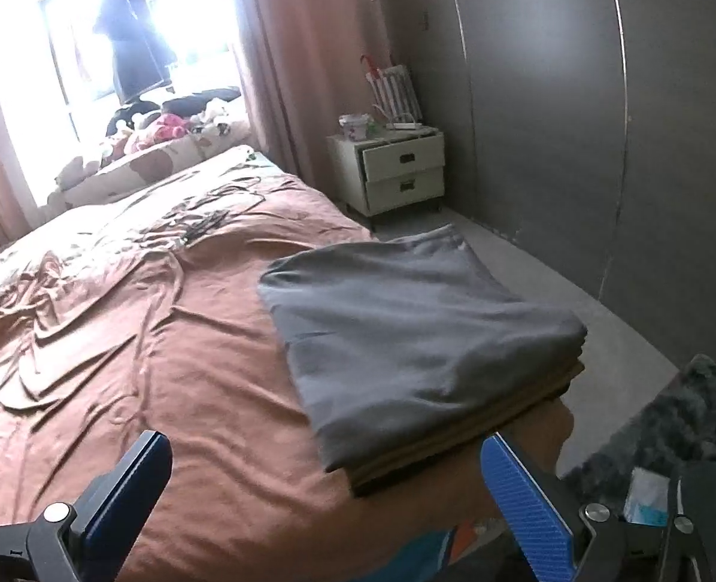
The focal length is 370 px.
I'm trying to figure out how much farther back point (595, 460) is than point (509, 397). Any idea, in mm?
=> 383mm
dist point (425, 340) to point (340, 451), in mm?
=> 144mm
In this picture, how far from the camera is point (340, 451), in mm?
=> 271mm
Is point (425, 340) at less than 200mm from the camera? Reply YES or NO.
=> NO
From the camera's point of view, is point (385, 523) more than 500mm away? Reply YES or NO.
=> NO
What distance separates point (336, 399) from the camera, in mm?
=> 315mm
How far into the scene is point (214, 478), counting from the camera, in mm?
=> 296mm
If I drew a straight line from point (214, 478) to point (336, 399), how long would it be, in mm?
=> 137mm
